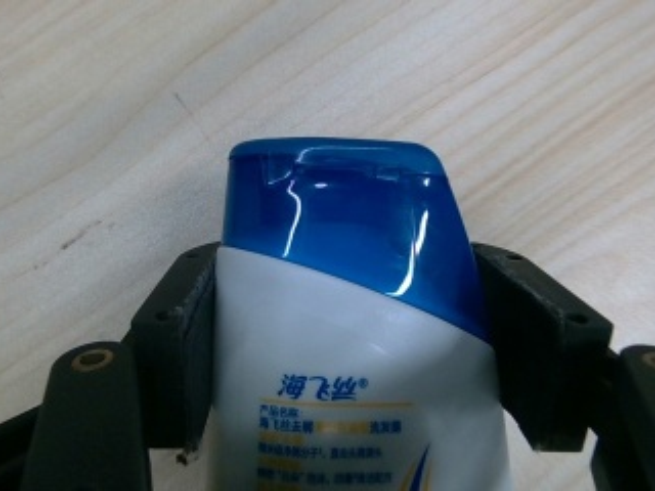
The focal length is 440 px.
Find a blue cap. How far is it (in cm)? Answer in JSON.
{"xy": [340, 205], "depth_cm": 7.1}
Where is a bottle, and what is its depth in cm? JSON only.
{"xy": [355, 395], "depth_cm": 6.6}
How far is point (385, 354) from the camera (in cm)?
6.8
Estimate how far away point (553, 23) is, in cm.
12.3
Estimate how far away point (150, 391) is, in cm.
6.8
